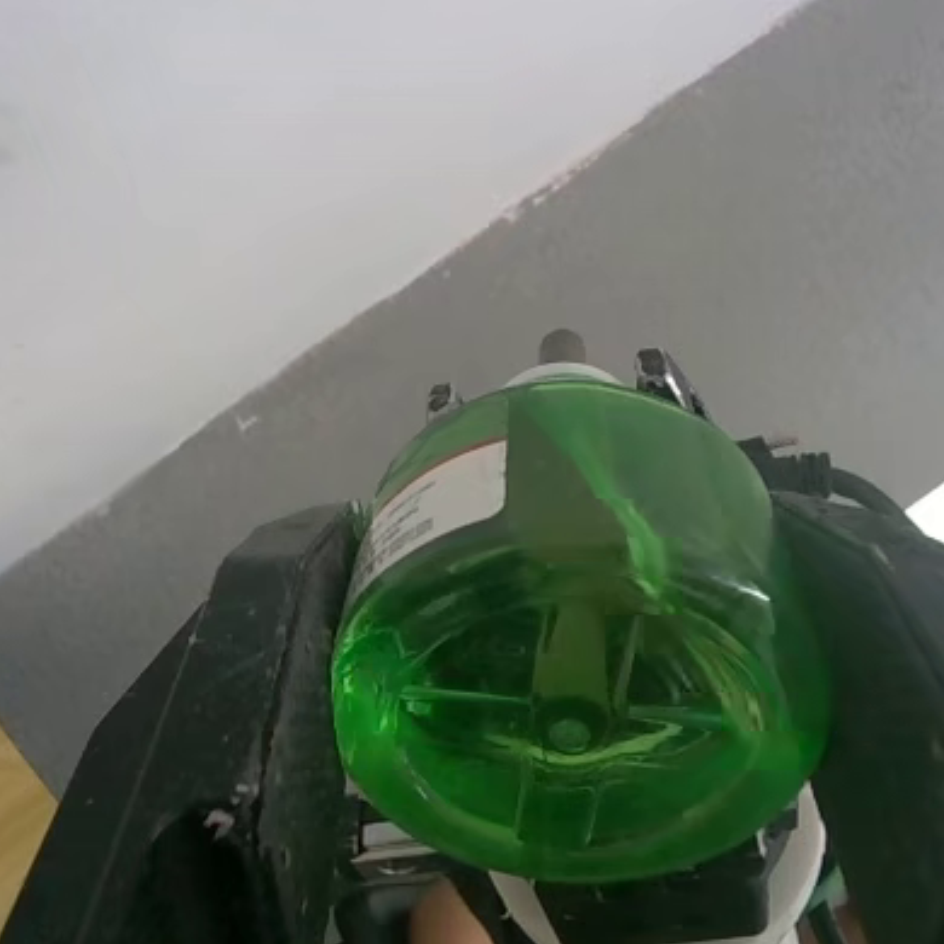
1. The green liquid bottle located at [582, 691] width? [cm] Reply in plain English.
roughly 3.9 centimeters
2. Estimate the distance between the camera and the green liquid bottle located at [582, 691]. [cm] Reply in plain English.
The camera is 7.8 centimeters from the green liquid bottle located at [582, 691].
